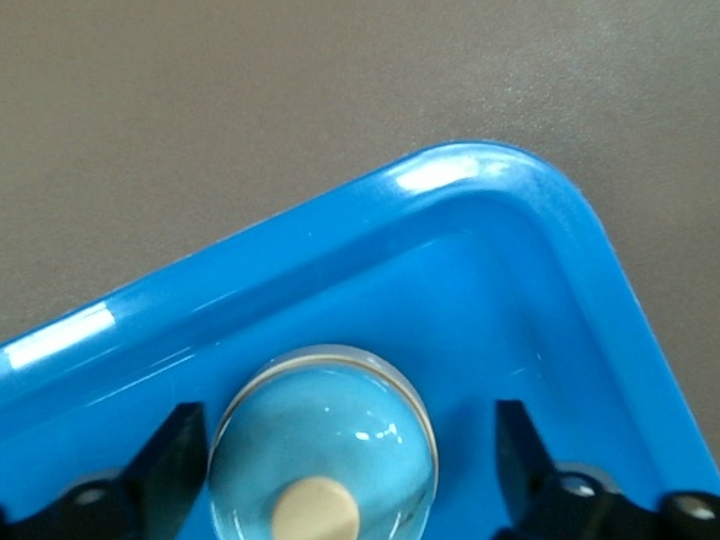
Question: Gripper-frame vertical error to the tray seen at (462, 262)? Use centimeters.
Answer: Up by 4.3 cm

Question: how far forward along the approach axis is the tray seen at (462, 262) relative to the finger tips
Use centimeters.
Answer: 1.4 cm

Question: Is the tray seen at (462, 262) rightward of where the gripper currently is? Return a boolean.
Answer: True

